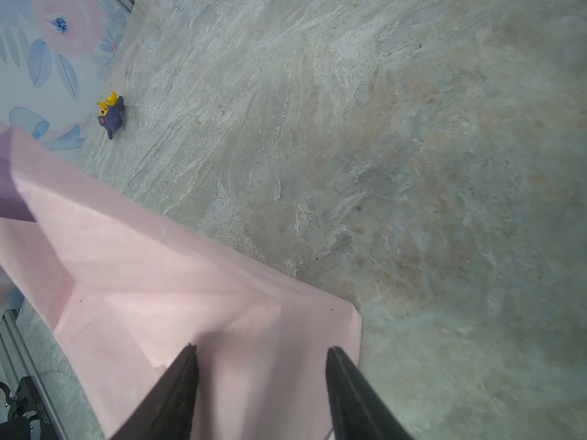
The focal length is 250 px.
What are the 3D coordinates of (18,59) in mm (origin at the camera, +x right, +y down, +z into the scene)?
(-537, -293, 420)

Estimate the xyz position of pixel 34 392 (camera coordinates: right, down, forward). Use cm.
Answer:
(-41.8, 26.0, 35.2)

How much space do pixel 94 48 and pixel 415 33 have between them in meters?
0.68

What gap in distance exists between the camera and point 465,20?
0.21 metres

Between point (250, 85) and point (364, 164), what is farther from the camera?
point (250, 85)

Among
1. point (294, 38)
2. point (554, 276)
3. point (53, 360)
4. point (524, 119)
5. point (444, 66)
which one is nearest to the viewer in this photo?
point (554, 276)

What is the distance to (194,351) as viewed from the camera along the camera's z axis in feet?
0.28

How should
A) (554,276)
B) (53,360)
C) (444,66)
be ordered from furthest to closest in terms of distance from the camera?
(53,360) > (444,66) > (554,276)

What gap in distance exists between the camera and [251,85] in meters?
0.30

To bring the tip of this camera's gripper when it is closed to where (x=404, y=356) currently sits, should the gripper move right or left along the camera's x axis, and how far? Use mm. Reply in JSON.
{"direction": "right", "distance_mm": 85}

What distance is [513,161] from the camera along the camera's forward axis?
7.19 inches

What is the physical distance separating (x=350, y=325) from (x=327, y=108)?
0.19 m

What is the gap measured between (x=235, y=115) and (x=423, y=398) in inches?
12.06

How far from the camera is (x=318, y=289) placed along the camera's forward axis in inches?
8.32

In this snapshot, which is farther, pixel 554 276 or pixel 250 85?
pixel 250 85

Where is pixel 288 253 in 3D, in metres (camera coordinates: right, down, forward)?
(-0.007, 0.029, 0.232)

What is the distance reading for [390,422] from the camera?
0.202 ft

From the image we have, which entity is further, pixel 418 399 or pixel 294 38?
pixel 294 38

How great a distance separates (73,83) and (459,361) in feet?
2.56

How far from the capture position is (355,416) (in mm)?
67

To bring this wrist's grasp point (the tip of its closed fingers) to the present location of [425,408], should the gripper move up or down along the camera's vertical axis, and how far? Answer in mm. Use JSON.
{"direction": "down", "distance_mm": 62}

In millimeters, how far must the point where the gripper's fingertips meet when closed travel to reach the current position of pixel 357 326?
117

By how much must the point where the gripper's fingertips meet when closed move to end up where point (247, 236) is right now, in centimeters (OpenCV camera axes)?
(-4.0, -3.5, 16.1)

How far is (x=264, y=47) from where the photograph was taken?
30.5cm

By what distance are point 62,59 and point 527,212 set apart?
782 mm

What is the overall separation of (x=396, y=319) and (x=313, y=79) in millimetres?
226

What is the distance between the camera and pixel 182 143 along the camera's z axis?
0.34 meters
